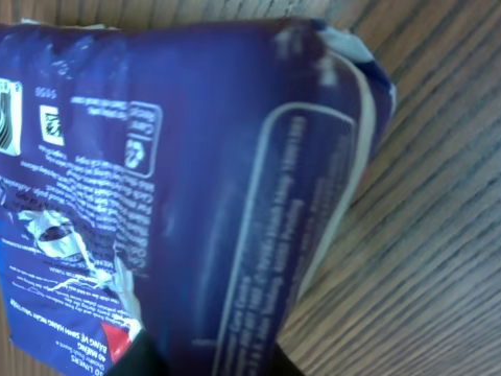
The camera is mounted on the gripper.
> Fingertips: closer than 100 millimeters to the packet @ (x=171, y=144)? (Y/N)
Y.
